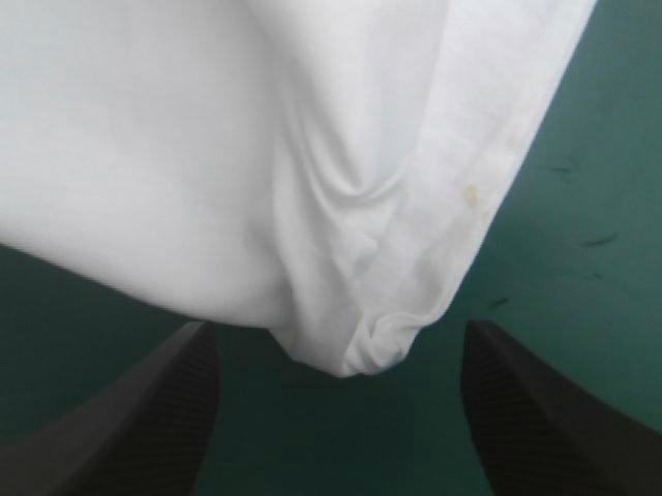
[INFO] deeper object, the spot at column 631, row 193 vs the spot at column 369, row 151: The spot at column 631, row 193
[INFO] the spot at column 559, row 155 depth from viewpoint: 14.1 centimeters
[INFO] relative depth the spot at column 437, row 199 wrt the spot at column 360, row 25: 3.4 centimeters
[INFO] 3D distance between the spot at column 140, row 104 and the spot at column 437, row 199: 8.6 centimeters
